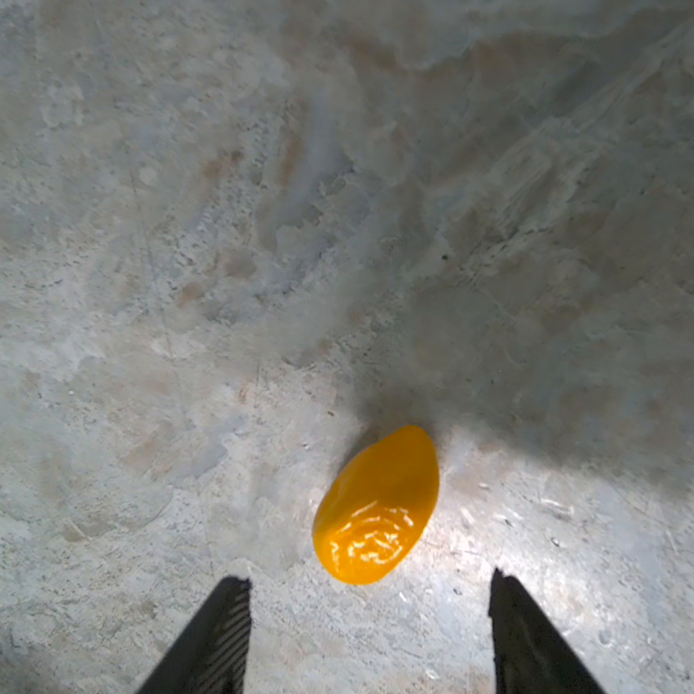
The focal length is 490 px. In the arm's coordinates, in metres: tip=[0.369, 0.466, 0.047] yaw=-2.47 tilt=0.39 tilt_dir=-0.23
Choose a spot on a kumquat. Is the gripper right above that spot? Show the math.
Kumquat: pixel (376, 507)
Going straight down, the gripper lands at: (379, 549)
Error right in the picture ≈ -0.001 m
Error up in the picture ≈ 0.010 m
Picture right, in the arm's axes = (cos(yaw), sin(yaw)) = (cos(-2.47), sin(-2.47)) = (-0.783, -0.622)
Picture up, in the arm's axes = (-sin(yaw), cos(yaw)) = (0.622, -0.783)
Move = error right · picture right + error up · picture up = -0.001 · (-0.783, -0.622) + 0.010 · (0.622, -0.783) = (0.007, -0.007) m
Goal = tip + move = (0.369, 0.466) + (0.007, -0.007) = (0.376, 0.459) m
Length of the move = √(0.007² + (-0.007)²) = 0.010 m
Lined up (within 0.02 m)? 0.010 < 0.02, so yes
